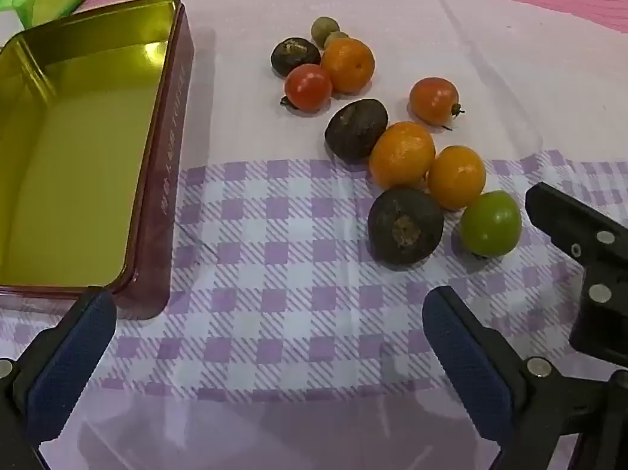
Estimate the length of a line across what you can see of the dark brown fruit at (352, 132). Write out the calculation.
Actual span ≈ 4.3 cm
Endpoints: (337, 156), (374, 99)
Apparent span = √((374 − 337)² + (156 − 99)²) = 68 px
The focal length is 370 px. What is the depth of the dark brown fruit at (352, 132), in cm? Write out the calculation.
Distance from the camera = focal length × actual span ÷ apparent span = 370 × 4.3 ÷ 68 = 23.4 cm
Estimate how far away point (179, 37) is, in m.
0.252
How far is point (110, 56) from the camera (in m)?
0.313
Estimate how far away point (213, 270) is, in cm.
20.2
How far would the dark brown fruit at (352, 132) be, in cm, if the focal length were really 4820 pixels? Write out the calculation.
Distance from the camera = focal length × actual span ÷ apparent span = 4820 × 4.3 ÷ 68 = 304.8 cm
